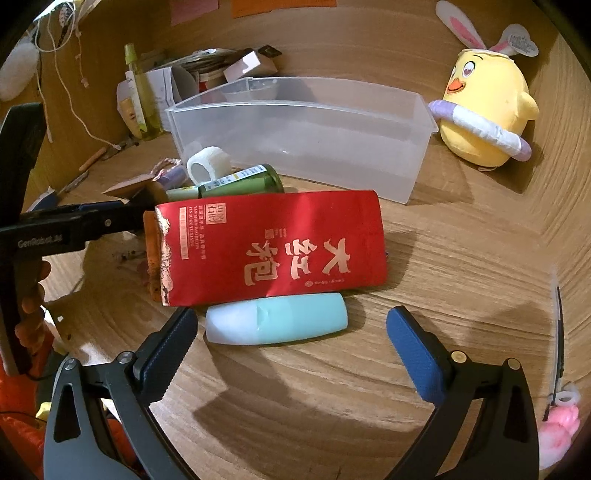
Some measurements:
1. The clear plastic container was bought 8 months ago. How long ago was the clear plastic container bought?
The clear plastic container was bought 8 months ago.
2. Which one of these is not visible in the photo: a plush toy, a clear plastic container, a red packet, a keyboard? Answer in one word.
Keyboard
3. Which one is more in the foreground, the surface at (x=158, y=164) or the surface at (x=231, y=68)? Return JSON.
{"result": "surface at (x=158, y=164)"}
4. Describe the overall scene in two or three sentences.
A wooden surface holds a red packet with Chinese characters, a green cylindrical item, a white and light blue tube and an empty clear plastic container. A yellow plush toy with bunny ears sits at the back right, and assorted small items are cluttered at the back left. Dark gripper jaws reach in from the bottom of the view.
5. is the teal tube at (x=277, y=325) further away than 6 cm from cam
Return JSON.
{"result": true}
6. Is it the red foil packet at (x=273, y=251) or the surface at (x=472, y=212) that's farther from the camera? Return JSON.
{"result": "surface at (x=472, y=212)"}
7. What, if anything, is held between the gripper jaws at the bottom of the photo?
The gripper jaws are open and hold nothing.
